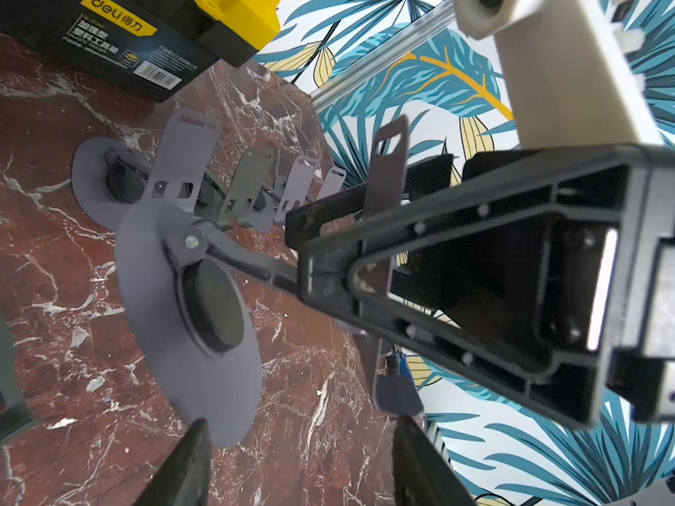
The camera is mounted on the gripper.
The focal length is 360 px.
Give the depth of the spot at (652, 451) relative to the camera.
A: 121.8 centimetres B: 69.0 centimetres C: 214.8 centimetres D: 379.1 centimetres

B

Give the depth of the spot at (208, 283) relative to the camera.
A: 6.4 centimetres B: 12.5 centimetres C: 3.3 centimetres

B

Give the depth of the spot at (176, 102) relative to the camera.
A: 11.6 centimetres B: 39.3 centimetres C: 21.3 centimetres

B

Give the depth of the spot at (468, 454) relative to the camera.
A: 80.7 centimetres B: 120.5 centimetres

A

